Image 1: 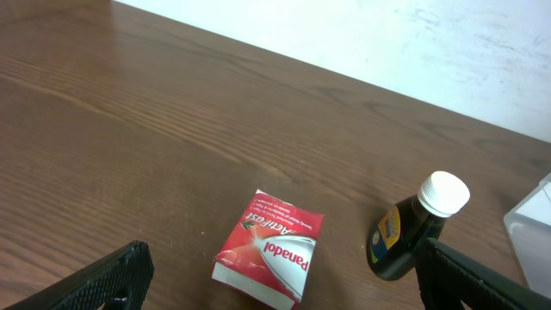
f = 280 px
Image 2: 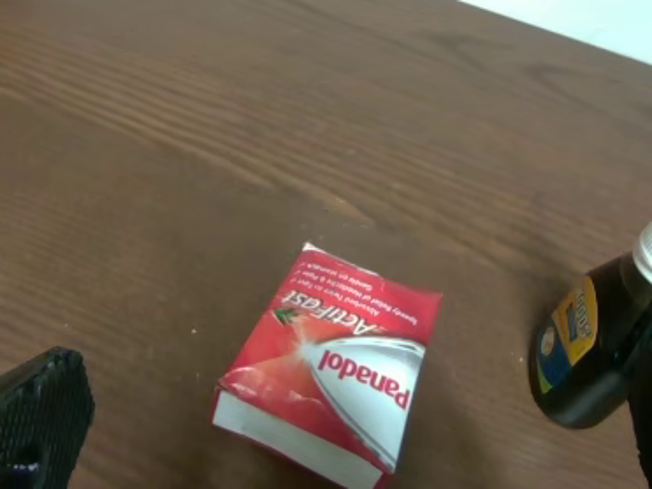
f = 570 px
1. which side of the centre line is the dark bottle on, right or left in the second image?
right
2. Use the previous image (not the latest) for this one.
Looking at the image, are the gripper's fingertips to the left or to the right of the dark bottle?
left
